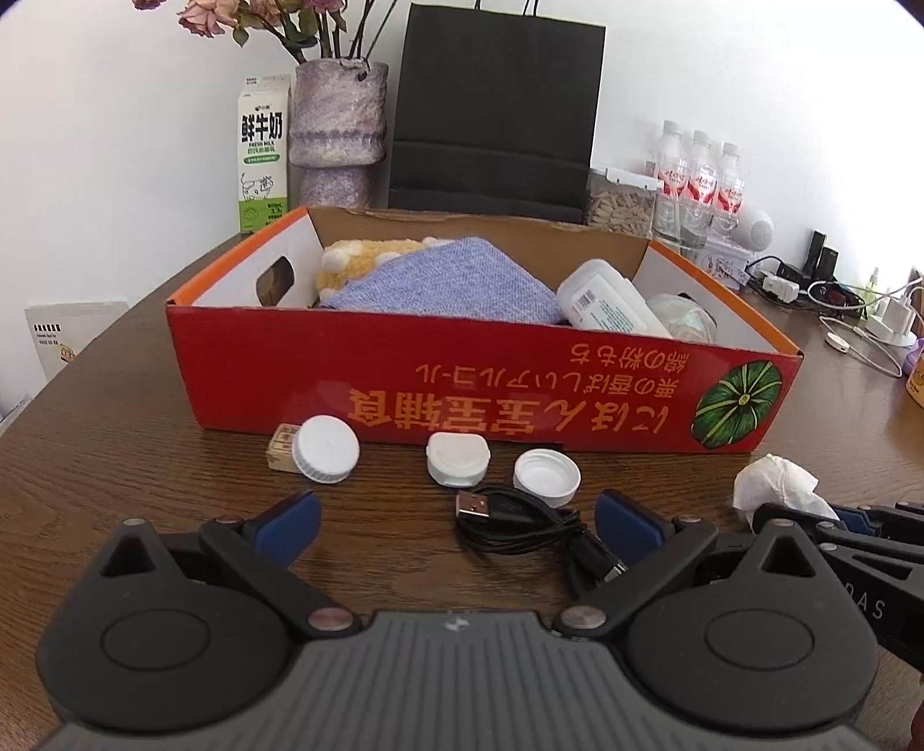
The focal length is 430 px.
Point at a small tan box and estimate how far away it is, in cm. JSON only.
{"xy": [280, 447], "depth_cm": 18.1}
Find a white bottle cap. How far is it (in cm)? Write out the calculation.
Position in the image: (325, 447)
Endpoints: (298, 429), (352, 468)
Size in the image = sqrt((352 - 298)^2 + (468 - 429)^2) = 67 px
Real size ≈ 2.9 cm
Depth = focal length * real size / size in the image = 430 * 2.9 / 67 = 18.6 cm
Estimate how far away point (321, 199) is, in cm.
51.8
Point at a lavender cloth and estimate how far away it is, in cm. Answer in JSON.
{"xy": [466, 277], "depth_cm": 26.9}
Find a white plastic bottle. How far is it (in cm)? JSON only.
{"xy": [671, 160], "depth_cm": 53.9}
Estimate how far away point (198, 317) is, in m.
0.162
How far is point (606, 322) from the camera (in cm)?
21.7
